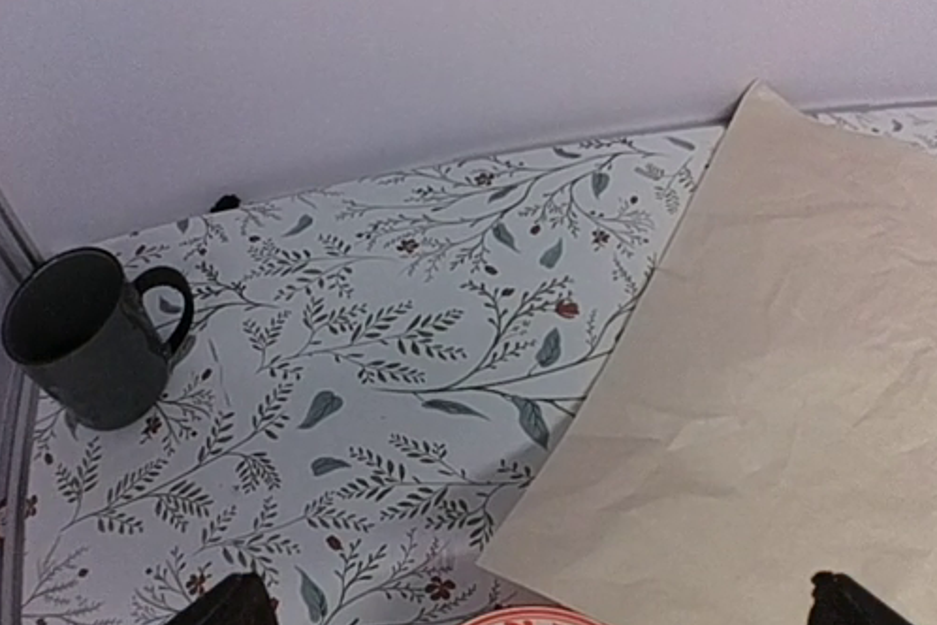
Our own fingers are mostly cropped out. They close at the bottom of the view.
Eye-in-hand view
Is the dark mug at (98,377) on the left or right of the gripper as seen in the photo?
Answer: left
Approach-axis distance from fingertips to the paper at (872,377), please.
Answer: ~0.274m
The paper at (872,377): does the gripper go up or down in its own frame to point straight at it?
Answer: down
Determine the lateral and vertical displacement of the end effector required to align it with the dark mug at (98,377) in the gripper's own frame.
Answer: left by 0.255m / down by 0.091m
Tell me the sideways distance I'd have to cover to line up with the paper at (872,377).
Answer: right by 0.231m
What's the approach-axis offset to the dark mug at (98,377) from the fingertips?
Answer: ~0.198m
